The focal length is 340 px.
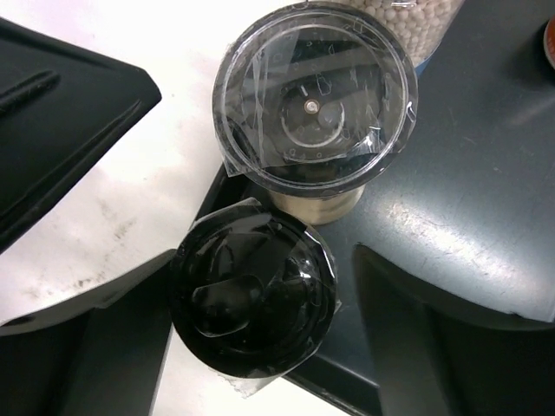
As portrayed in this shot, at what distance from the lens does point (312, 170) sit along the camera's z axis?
10.3cm

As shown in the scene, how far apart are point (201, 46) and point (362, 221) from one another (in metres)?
0.174

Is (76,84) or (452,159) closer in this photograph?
(76,84)

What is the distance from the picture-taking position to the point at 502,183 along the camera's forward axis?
21.9 centimetres

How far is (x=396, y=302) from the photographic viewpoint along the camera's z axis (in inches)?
3.79

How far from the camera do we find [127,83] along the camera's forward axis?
0.381ft

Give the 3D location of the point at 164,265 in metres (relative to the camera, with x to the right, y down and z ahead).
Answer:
(-0.042, 0.020, 0.124)

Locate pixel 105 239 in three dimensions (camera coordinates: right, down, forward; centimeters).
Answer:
(-12.5, 2.1, 24.5)

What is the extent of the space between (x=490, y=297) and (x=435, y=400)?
0.170m

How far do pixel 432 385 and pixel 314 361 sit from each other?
5.97 inches

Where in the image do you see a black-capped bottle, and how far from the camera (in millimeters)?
(251, 299), 119 millimeters

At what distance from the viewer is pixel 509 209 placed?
0.216 metres

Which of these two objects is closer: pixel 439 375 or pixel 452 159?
pixel 439 375

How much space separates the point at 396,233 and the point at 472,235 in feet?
0.155

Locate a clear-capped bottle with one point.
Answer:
(312, 104)

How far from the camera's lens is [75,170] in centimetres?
9.5

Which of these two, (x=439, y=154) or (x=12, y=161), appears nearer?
(x=12, y=161)

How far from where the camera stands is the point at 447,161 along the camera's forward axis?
224mm

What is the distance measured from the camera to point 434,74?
0.759ft
